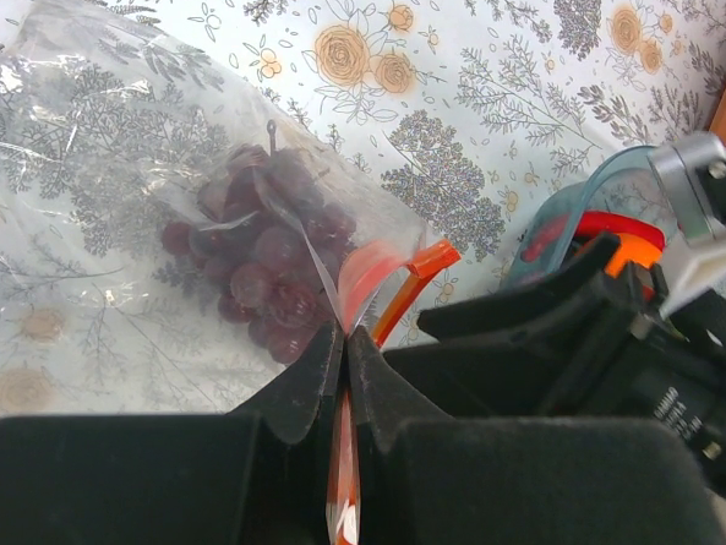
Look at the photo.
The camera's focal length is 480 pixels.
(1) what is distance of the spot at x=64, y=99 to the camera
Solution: Roughly 25.6 centimeters.
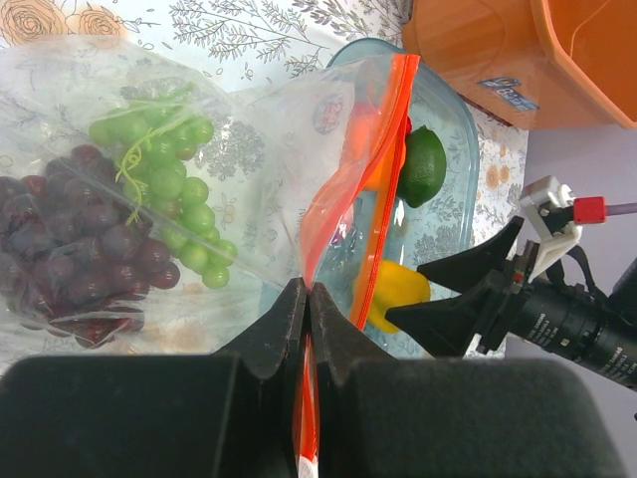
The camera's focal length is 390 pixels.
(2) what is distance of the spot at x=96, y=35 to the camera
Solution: Roughly 27.8 centimeters.
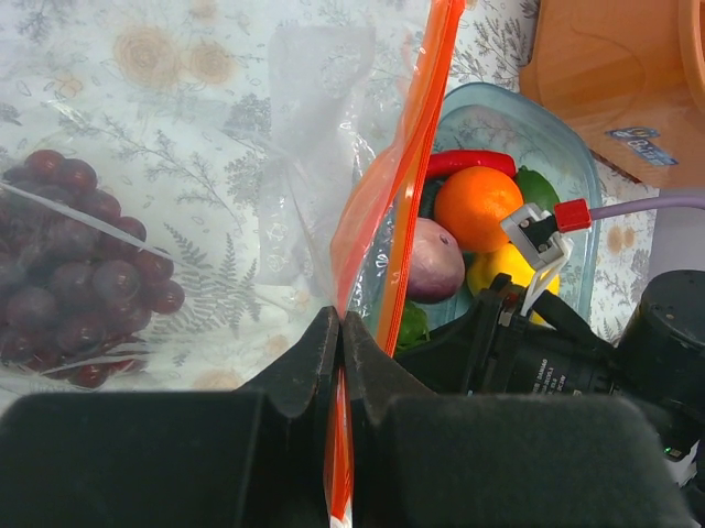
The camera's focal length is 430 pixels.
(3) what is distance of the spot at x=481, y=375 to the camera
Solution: Roughly 28.3 centimeters.
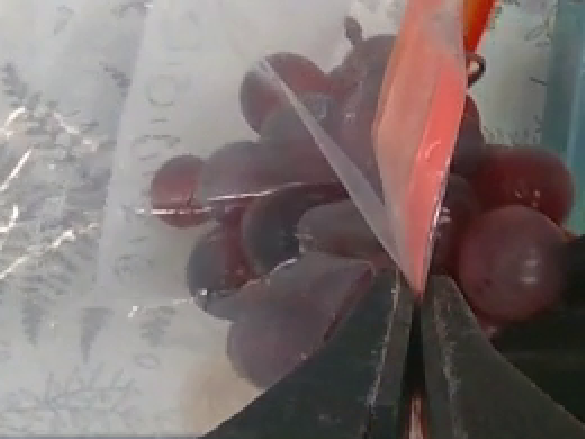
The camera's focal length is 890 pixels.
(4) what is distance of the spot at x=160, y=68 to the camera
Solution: Roughly 31.2 centimeters.
